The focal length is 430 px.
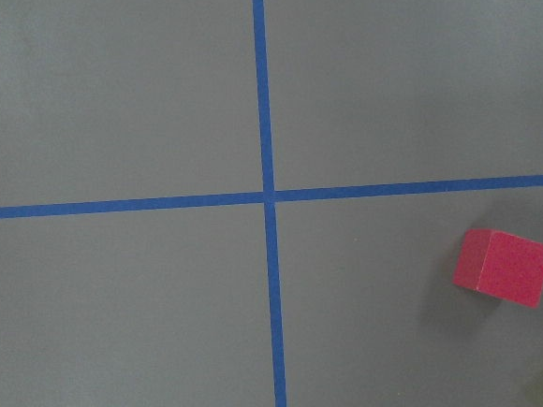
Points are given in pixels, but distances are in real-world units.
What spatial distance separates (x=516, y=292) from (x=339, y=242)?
5.65 inches

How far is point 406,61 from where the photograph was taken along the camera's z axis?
0.393 metres

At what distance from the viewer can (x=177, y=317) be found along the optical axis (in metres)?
0.387

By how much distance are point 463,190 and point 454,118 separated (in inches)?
2.58

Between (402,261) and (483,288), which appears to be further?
(402,261)

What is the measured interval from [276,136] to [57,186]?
202 mm

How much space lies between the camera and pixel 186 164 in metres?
0.391

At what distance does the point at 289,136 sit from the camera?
392 mm

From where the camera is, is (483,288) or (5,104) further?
(5,104)

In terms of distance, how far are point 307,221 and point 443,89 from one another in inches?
6.75

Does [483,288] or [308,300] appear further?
[308,300]

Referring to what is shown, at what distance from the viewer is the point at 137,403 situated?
38.5 centimetres

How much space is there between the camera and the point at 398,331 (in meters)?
0.386

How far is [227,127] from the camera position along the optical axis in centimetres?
39.2

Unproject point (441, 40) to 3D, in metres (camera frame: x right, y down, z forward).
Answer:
(0.155, -0.148, 0.394)

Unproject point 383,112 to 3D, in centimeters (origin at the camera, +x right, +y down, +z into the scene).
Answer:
(10.1, -8.2, 39.2)

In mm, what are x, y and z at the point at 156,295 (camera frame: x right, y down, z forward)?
(-102, 82, 388)

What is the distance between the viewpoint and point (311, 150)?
39.1cm

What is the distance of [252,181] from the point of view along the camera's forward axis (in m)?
0.390

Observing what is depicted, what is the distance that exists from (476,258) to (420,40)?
200mm

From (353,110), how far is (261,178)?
4.05 inches
